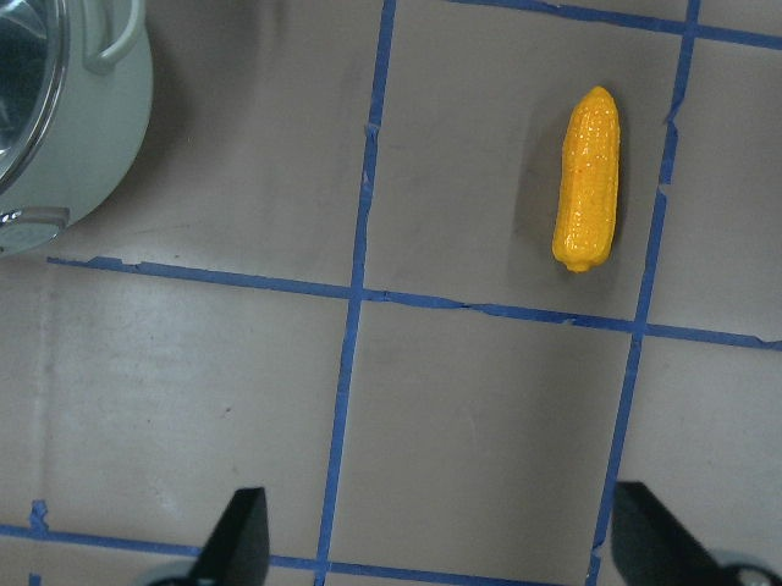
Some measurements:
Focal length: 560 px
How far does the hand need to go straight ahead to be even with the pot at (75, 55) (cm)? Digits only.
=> 18
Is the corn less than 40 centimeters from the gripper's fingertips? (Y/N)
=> Y
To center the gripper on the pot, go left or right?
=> left
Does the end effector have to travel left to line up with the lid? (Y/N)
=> Y
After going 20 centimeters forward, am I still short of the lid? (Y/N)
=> Y
